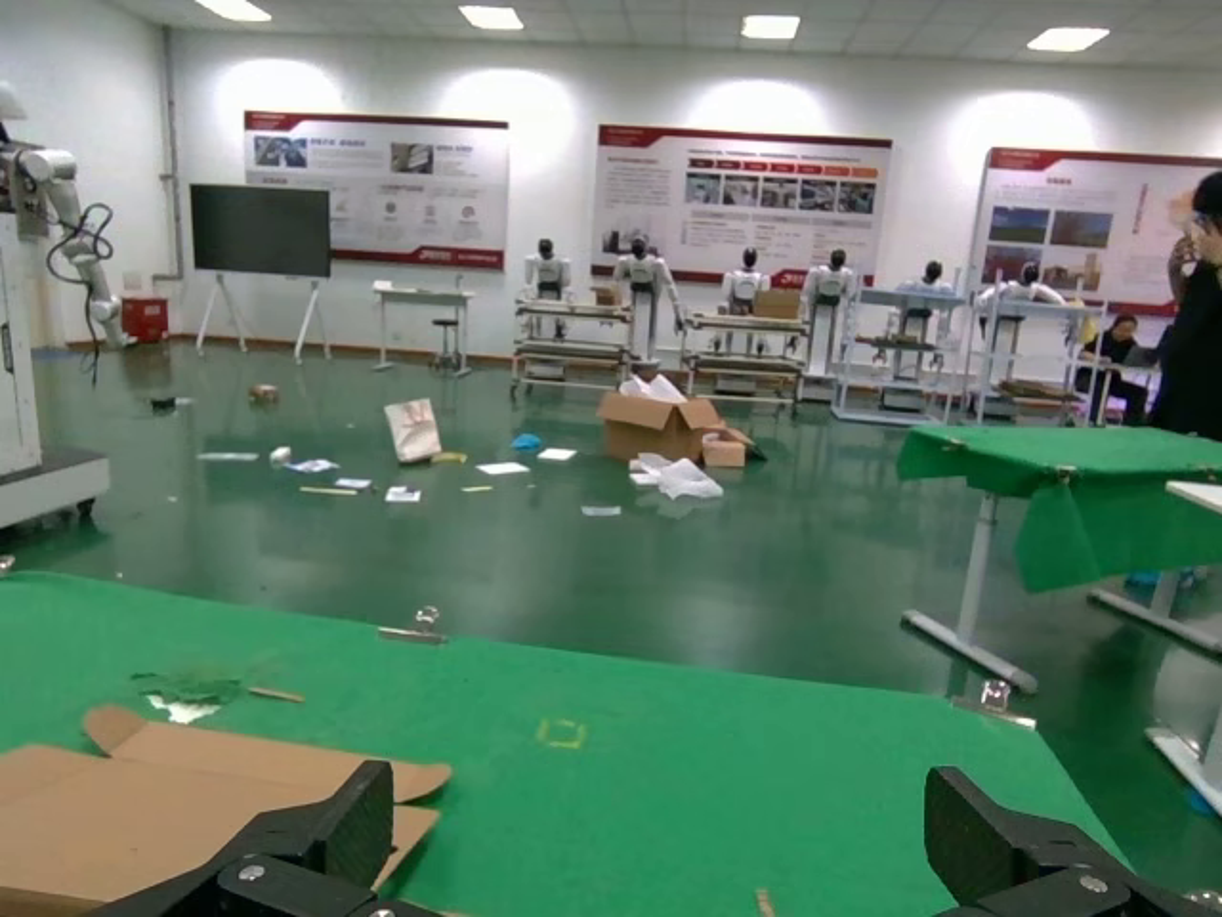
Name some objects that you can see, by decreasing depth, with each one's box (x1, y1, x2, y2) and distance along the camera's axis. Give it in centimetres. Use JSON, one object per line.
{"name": "black stool", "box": [430, 319, 460, 373], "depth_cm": 702.6}
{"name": "red toolbox", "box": [122, 296, 168, 342], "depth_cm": 680.5}
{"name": "white wall poster", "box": [244, 111, 508, 269], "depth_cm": 676.6}
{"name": "white humanoid robot", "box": [521, 239, 573, 340], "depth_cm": 665.3}
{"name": "black display screen", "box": [191, 185, 330, 277], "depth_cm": 653.1}
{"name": "white wall poster", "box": [594, 126, 892, 287], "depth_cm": 637.5}
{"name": "white wall poster", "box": [970, 149, 1222, 315], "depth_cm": 580.0}
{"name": "white humanoid robot", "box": [712, 246, 771, 353], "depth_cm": 569.6}
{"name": "white humanoid robot", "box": [787, 248, 855, 374], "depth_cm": 548.9}
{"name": "white humanoid robot", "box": [976, 262, 1067, 416], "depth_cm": 518.3}
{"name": "open cardboard box", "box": [598, 392, 722, 460], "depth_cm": 443.2}
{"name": "white paper bag", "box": [384, 399, 441, 464], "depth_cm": 432.7}
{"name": "crumpled white paper", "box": [630, 453, 724, 501], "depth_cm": 397.7}
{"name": "white humanoid robot", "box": [0, 82, 124, 527], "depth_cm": 267.3}
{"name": "green covered table", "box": [897, 426, 1222, 693], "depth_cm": 155.2}
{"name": "green covered table", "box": [0, 573, 1117, 917], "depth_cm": 60.0}
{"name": "open cardboard box", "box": [0, 707, 451, 917], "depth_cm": 46.1}

